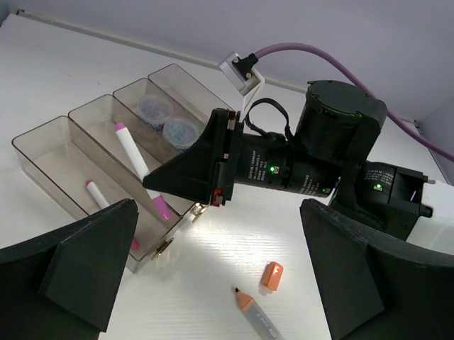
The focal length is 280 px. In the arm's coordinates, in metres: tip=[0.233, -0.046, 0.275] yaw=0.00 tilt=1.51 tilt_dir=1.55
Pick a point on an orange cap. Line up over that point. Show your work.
Orange cap: pixel (273, 270)
Going straight down, the gripper lands at: (152, 301)
Error right in the image ≈ 0.174 m
Error up in the image ≈ 0.053 m
Image right, in the arm's axes = (cos(yaw), sin(yaw)) = (cos(0.00), sin(0.00)) = (1.000, 0.000)
Image up, in the arm's axes = (-sin(yaw), cos(yaw)) = (0.000, 1.000)
Move = error right * image right + error up * image up = 0.174 * (1.000, 0.000) + 0.053 * (0.000, 1.000) = (0.174, 0.053) m
Target = tip + move = (0.233, -0.046) + (0.174, 0.053) = (0.407, 0.007) m
Distance to move = sqrt(0.174^2 + 0.053^2) = 0.182 m
Already lined up (within 0.02 m)? 0.182 >= 0.02, so no
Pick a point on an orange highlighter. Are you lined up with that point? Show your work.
Orange highlighter: pixel (252, 312)
Going straight down, the gripper lands at: (152, 301)
Error right in the image ≈ 0.139 m
Error up in the image ≈ -0.006 m
Image right, in the arm's axes = (cos(yaw), sin(yaw)) = (cos(0.00), sin(0.00)) = (1.000, 0.000)
Image up, in the arm's axes = (-sin(yaw), cos(yaw)) = (0.000, 1.000)
Move = error right * image right + error up * image up = 0.139 * (1.000, 0.000) + (-0.006) * (0.000, 1.000) = (0.139, -0.006) m
Target = tip + move = (0.233, -0.046) + (0.139, -0.006) = (0.372, -0.052) m
Distance to move = sqrt(0.139^2 + (-0.006)^2) = 0.139 m
Lined up (within 0.02 m)? 0.139 >= 0.02, so no
